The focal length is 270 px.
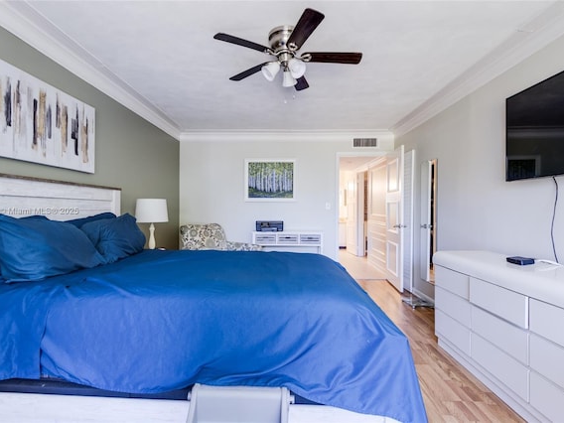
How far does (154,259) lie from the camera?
2076 mm

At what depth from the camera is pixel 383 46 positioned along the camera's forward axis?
2174 mm

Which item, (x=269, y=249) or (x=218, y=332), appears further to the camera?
(x=269, y=249)

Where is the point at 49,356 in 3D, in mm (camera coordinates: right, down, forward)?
(-1103, 688, 1244)

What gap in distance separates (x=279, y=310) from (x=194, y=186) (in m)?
3.81

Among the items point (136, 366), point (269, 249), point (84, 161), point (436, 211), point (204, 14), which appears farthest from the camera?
point (269, 249)

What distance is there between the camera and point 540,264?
185 cm

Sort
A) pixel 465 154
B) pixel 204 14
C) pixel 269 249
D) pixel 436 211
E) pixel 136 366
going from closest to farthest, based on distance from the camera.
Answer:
pixel 136 366
pixel 204 14
pixel 465 154
pixel 436 211
pixel 269 249

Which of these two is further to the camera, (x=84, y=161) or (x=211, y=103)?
(x=211, y=103)

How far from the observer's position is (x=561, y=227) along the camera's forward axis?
188 centimetres

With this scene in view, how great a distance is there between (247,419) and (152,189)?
3.19 m

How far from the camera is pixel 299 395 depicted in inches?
49.6

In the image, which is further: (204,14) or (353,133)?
(353,133)

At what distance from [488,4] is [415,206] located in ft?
7.79

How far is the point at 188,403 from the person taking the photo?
130 cm

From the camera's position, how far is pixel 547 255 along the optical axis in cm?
199

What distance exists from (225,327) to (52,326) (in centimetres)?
82

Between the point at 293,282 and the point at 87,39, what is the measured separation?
2318 mm

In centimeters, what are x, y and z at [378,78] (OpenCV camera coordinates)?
(93, -129, 273)

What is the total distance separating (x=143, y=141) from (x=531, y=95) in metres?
3.79

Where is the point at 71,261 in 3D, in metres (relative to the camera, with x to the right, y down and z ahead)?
(-1.26, 0.30, 1.58)

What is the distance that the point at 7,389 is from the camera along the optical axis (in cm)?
126

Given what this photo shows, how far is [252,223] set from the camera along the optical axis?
15.3 feet
